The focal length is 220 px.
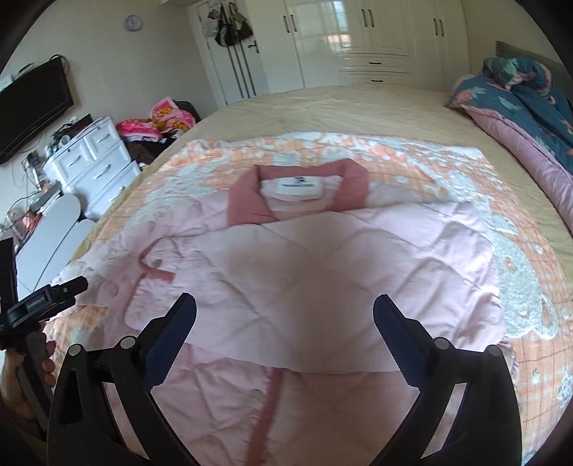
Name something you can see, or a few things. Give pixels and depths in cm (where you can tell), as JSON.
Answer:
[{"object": "tan bedspread", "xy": [322, 111], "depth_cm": 75.3}, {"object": "pink quilted jacket", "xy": [322, 272], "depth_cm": 19.9}, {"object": "orange-and-white blanket", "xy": [530, 287]}, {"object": "blue floral duvet", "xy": [523, 93]}, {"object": "white label", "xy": [299, 186], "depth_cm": 35.6}]

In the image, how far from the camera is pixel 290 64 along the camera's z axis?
1801mm

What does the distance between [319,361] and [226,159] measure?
0.532 m

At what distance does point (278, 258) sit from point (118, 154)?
1.551 m

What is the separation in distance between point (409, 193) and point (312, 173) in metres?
0.170

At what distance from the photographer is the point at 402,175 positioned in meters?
0.371

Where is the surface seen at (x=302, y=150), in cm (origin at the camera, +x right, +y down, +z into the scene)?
(4.0, -20.1, 49.1)

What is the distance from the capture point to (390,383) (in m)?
0.141

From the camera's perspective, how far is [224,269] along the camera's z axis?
22.4 centimetres

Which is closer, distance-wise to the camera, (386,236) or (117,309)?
(386,236)

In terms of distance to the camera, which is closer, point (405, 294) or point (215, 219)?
point (405, 294)

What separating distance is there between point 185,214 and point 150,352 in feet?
1.111

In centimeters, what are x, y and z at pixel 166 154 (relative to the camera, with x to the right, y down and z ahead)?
(-48.2, -32.9, 76.0)

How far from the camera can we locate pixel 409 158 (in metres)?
0.378

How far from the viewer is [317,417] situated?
13.4cm

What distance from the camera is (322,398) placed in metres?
0.147

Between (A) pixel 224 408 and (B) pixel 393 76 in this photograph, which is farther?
(B) pixel 393 76

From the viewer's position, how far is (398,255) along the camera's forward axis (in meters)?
0.196
